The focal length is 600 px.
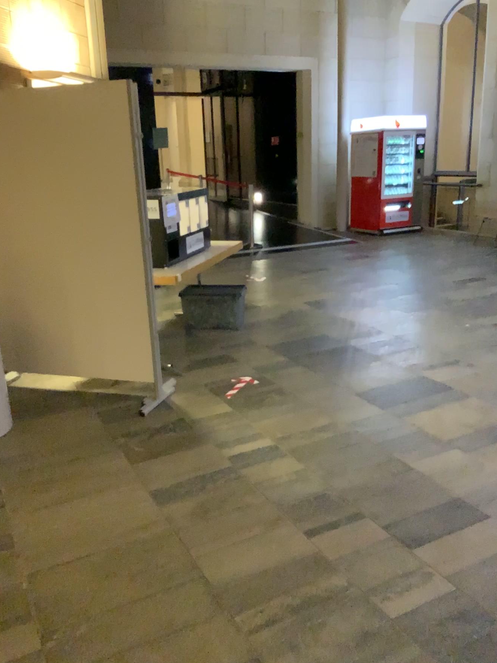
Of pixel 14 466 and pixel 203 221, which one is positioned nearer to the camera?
pixel 14 466

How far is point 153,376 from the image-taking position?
3.90 meters

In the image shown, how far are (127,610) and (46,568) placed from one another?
0.43 meters

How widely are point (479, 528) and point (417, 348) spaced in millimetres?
2358

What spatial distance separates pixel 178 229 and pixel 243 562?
2978 mm

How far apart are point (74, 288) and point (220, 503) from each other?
5.98 feet

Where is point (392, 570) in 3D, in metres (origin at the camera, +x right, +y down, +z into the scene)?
(0.54, 0.89, 2.25)

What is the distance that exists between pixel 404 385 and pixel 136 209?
6.72 feet

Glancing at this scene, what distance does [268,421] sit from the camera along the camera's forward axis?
3.56 metres

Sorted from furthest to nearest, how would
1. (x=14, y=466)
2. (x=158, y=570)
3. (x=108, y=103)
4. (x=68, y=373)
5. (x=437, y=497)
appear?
(x=68, y=373), (x=108, y=103), (x=14, y=466), (x=437, y=497), (x=158, y=570)

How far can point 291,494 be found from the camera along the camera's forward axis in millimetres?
2779

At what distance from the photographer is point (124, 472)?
120 inches

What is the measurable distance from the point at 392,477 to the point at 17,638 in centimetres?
172

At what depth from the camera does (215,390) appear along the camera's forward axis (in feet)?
13.2

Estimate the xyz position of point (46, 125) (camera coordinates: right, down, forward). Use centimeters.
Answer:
(-121, -123, 360)

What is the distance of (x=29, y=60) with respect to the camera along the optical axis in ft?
15.3

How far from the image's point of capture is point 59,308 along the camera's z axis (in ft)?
12.9

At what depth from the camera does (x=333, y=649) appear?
6.21ft

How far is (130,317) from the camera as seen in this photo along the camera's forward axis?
3.77 meters

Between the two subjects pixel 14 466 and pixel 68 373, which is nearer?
pixel 14 466

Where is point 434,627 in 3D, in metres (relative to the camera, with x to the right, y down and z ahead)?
(0.61, 0.97, 1.97)

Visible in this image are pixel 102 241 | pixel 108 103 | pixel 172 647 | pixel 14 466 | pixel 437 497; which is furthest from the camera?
pixel 102 241

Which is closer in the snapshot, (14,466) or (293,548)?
(293,548)
